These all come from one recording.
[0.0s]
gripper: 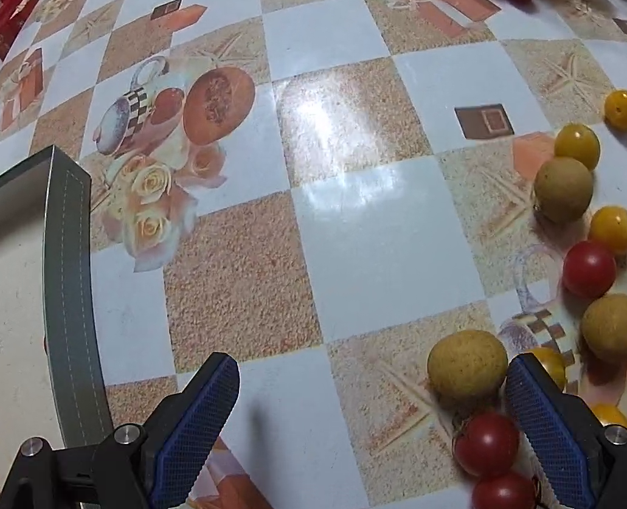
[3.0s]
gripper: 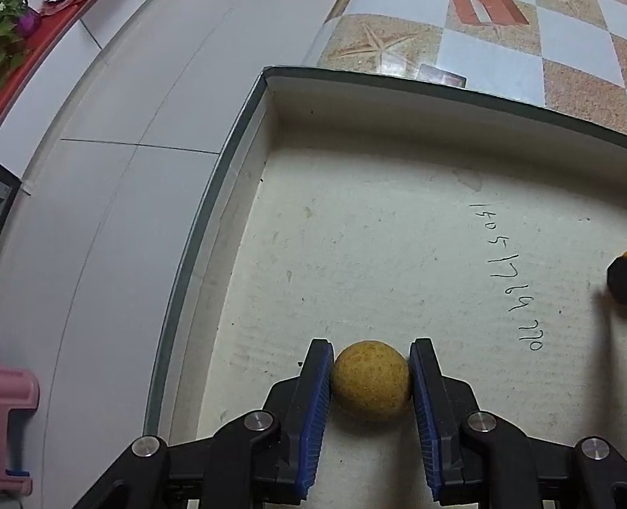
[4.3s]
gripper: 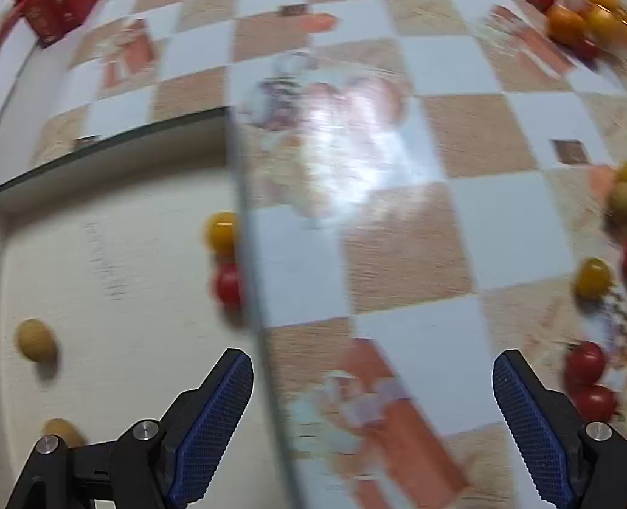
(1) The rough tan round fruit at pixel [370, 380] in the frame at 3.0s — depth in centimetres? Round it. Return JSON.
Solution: {"result_cm": 11}
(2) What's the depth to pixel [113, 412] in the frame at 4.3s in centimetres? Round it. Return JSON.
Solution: {"result_cm": 17}
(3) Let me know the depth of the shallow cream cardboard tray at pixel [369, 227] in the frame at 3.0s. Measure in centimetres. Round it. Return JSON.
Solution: {"result_cm": 15}
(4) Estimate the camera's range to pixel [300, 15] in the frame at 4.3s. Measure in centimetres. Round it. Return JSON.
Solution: {"result_cm": 27}
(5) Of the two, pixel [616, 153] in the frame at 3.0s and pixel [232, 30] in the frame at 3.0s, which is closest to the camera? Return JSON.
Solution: {"result": "pixel [616, 153] in the frame at 3.0s"}
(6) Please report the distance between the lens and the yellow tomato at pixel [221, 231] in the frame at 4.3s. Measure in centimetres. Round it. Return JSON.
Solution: {"result_cm": 18}
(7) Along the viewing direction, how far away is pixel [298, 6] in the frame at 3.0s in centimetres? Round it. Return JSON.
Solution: {"result_cm": 107}
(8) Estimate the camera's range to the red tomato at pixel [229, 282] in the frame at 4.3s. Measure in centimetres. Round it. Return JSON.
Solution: {"result_cm": 17}
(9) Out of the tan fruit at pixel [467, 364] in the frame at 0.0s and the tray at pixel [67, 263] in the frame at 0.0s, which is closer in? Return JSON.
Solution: {"result": "tan fruit"}
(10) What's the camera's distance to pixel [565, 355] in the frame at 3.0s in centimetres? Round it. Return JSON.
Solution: {"result_cm": 12}
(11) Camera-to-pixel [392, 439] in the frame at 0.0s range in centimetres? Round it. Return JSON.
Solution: {"result_cm": 12}
